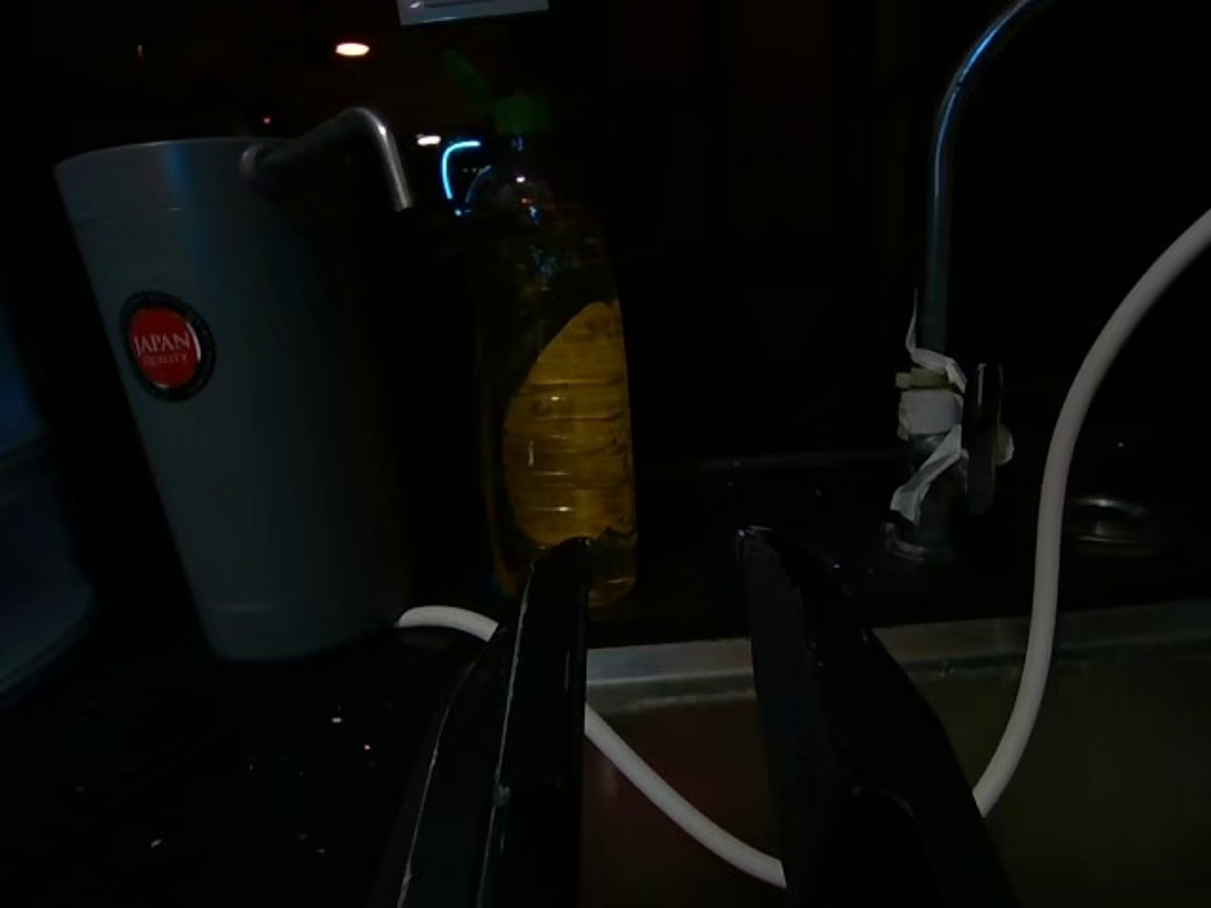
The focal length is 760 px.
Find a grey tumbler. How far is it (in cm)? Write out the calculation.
Location: (229, 313)
Opposite edges: (176, 143), (339, 641)
Apparent span = sqrt((339 - 176)^2 + (641 - 143)^2) = 524 px
Real span: about 24.4 cm
Distance from the camera = focal length * real span / apparent span = 760 * 24.4 / 524 = 35.4 cm
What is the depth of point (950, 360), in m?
0.41
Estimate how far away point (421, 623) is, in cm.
41.3
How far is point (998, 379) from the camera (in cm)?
36.4
